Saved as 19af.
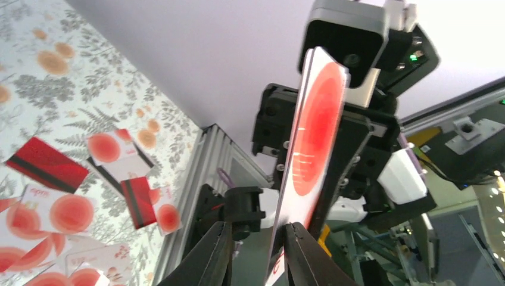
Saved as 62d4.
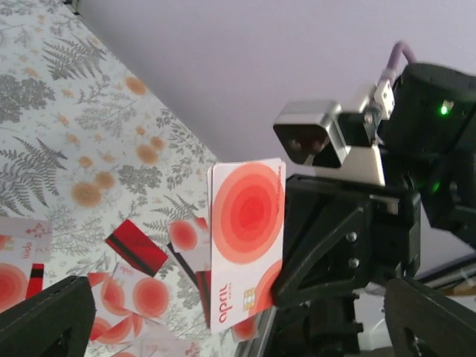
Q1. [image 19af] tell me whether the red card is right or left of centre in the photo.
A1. left

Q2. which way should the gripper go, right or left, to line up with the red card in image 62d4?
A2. left

